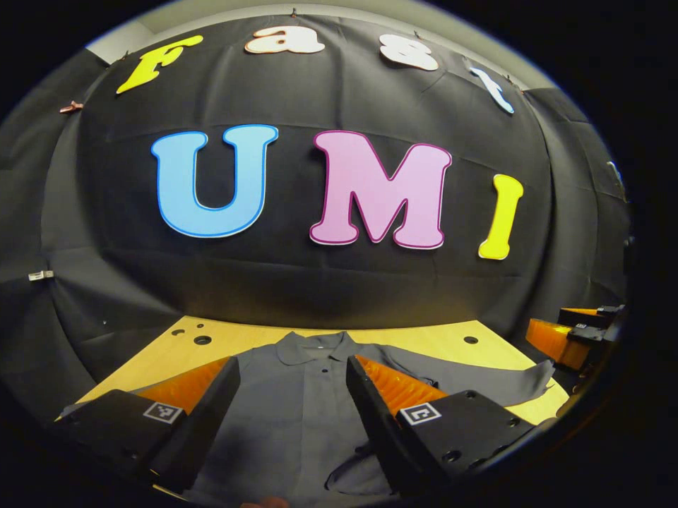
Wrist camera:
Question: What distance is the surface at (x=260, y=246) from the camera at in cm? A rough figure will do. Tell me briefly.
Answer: 52 cm or so.

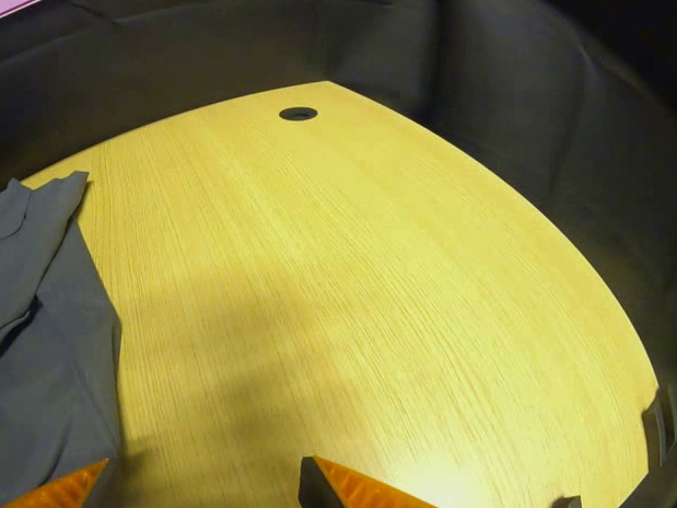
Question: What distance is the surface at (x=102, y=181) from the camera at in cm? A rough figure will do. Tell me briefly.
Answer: 38 cm or so.

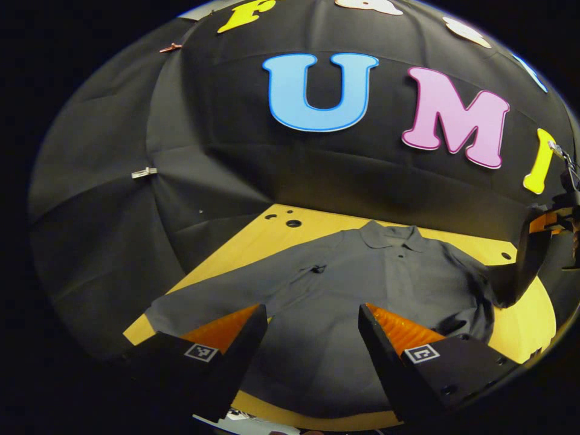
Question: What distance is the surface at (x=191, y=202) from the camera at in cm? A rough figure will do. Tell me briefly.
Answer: 75 cm or so.

